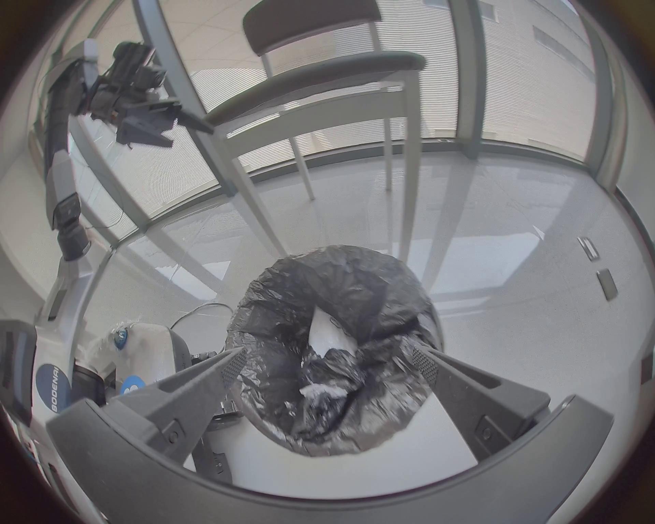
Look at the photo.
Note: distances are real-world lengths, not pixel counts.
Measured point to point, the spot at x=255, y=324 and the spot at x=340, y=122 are 12.7 in apart.
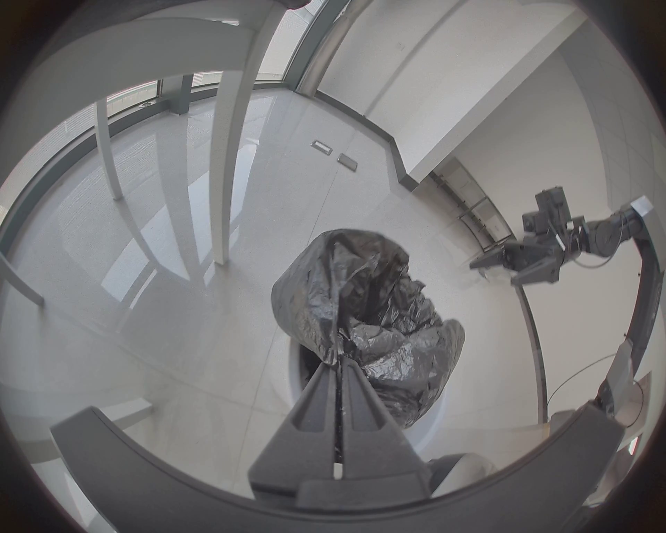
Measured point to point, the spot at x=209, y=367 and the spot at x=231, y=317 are 4.5 in apart.
